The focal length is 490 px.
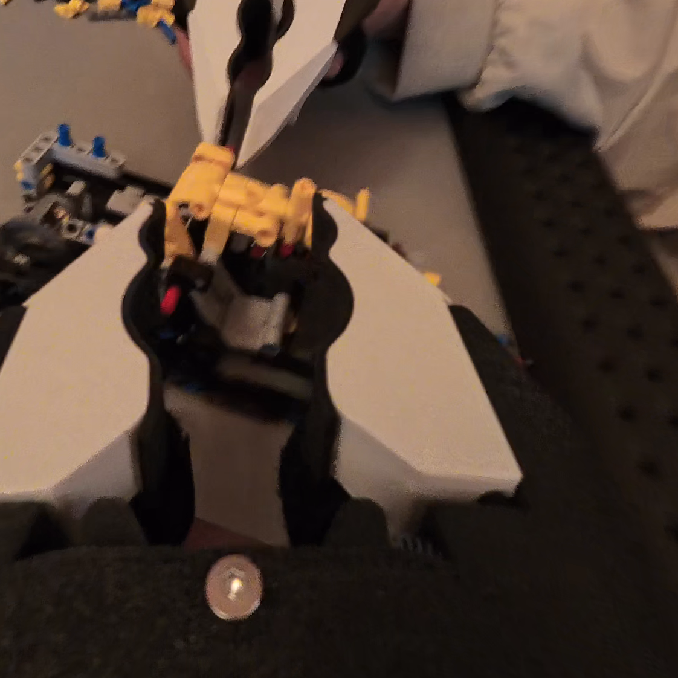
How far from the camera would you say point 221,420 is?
0.192 m

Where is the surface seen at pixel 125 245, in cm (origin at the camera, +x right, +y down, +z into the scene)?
(-4.8, -2.2, 10.1)

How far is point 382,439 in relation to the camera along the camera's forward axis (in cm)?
7.5

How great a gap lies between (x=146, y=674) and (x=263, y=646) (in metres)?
0.011

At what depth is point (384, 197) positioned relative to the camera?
0.943 ft

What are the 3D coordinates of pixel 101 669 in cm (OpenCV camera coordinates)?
(-2.2, 2.9, 4.7)

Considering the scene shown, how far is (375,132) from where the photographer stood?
1.036 feet

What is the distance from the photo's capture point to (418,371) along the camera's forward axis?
8.6cm

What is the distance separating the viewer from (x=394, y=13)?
278 millimetres

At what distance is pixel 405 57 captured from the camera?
0.295 metres

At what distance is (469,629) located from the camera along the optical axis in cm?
5.6

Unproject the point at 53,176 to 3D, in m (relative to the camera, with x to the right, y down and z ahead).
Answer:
(-0.117, -0.067, 0.173)

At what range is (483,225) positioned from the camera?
29.7 cm
